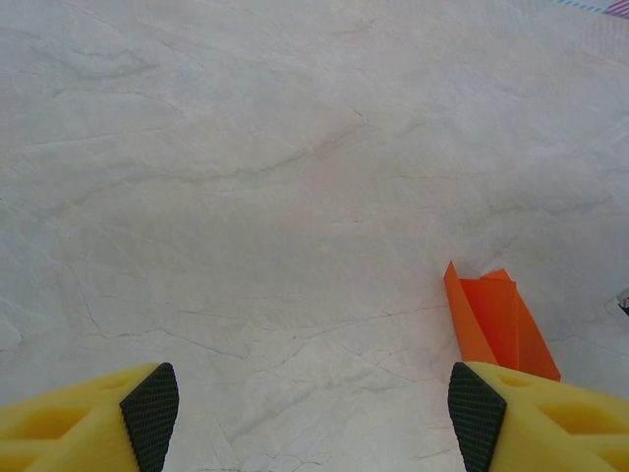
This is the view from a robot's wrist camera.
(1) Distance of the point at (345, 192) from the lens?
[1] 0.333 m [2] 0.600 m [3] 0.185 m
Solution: [1]
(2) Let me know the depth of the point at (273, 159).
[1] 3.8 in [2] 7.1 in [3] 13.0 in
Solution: [3]
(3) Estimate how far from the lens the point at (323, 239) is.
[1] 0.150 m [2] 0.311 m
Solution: [2]
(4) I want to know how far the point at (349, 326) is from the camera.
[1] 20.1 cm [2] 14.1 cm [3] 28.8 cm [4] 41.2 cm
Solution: [3]
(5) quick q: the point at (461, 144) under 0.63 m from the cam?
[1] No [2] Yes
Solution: [2]
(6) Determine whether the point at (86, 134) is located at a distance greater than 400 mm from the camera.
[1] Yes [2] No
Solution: [2]
